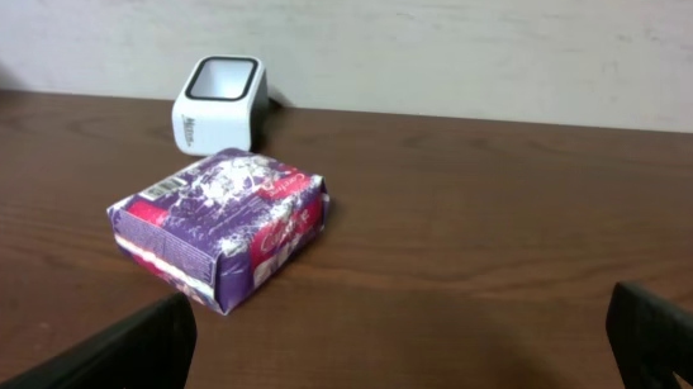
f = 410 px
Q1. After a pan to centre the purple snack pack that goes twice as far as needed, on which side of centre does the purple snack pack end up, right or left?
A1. Right

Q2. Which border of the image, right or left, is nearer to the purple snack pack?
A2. Left

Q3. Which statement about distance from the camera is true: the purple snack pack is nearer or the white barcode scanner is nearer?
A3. The purple snack pack is nearer

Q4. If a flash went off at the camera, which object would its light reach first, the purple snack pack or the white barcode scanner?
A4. The purple snack pack

